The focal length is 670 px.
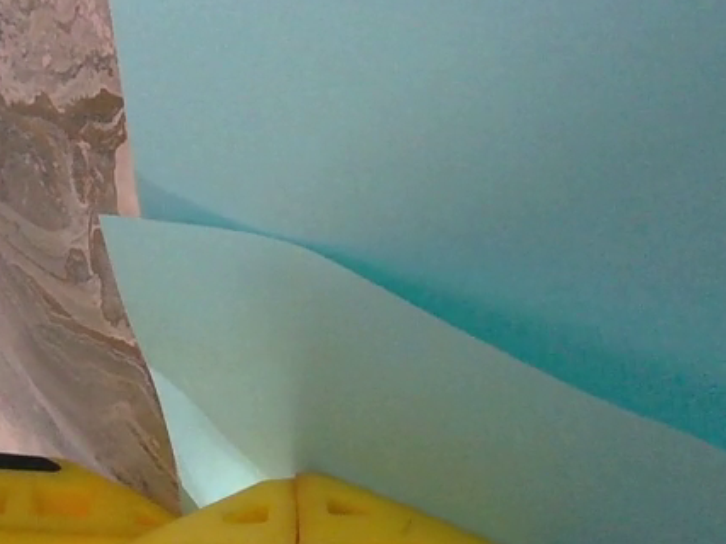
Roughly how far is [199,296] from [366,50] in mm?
47

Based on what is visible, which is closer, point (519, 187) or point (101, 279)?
point (519, 187)

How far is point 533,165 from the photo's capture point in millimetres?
58

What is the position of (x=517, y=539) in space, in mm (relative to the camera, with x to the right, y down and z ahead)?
(16, 29, 73)

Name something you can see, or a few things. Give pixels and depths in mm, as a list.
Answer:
- paper (463, 55): 59 mm

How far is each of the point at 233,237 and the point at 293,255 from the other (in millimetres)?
10

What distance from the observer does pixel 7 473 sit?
11.7 cm

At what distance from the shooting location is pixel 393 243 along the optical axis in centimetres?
7.1

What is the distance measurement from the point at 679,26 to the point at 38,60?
0.093m

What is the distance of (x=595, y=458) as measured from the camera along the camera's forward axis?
0.064 metres

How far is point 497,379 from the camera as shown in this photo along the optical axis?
0.224ft

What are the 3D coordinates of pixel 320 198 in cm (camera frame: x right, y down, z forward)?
(-0.5, -0.8, 7.5)

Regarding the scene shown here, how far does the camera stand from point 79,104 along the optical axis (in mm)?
98

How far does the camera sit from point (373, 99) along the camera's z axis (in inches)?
2.59

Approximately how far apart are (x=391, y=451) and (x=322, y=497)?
0.011 m

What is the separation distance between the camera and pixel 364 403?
8.1cm

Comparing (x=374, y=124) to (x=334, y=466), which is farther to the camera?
(x=334, y=466)

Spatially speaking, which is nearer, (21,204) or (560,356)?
(560,356)
